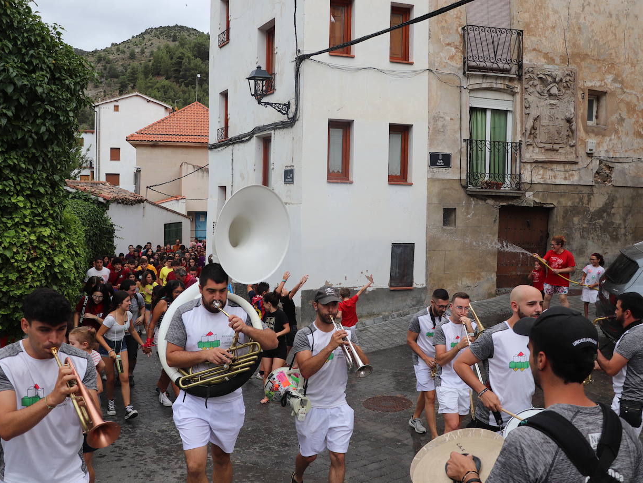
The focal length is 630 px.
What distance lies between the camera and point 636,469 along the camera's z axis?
2.40 m

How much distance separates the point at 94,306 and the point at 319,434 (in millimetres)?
5059

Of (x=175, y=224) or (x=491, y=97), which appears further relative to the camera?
(x=175, y=224)

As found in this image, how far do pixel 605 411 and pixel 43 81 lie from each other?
8.58 metres

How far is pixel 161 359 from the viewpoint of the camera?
17.2 ft

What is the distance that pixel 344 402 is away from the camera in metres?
5.66

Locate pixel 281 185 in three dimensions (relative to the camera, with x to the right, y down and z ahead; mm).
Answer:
(-973, -1361, 15255)

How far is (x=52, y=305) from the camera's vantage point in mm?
3420

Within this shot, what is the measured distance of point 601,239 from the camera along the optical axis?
16.9 meters

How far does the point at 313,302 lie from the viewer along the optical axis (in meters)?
6.06

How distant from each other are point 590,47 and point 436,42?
4467mm

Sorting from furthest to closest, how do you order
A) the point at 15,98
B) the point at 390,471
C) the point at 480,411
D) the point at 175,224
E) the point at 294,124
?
1. the point at 175,224
2. the point at 294,124
3. the point at 15,98
4. the point at 390,471
5. the point at 480,411

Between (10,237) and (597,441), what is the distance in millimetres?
8319

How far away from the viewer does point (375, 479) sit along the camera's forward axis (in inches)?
243

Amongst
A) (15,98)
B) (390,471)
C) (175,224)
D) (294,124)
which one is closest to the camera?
(390,471)

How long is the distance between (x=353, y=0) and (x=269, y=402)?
9.83 m

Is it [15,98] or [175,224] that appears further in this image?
[175,224]

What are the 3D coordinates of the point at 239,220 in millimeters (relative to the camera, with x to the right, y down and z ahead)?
(-760, -192, 5808)

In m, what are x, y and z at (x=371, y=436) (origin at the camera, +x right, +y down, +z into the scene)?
(0.60, 2.32, 7.50)

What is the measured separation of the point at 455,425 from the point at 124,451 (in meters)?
3.64

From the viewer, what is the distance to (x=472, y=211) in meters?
15.6

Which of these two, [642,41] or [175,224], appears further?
[175,224]

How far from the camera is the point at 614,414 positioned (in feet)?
7.89
